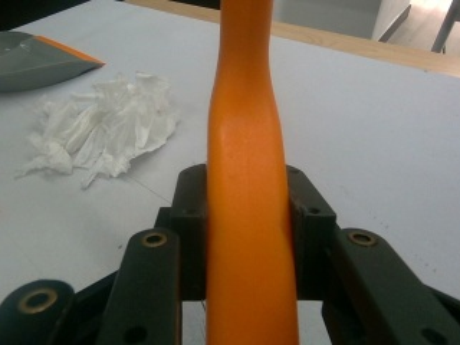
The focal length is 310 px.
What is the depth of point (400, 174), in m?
0.24
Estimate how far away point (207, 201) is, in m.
0.09
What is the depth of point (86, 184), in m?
0.25
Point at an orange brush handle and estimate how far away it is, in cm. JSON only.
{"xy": [252, 318], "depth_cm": 7.0}
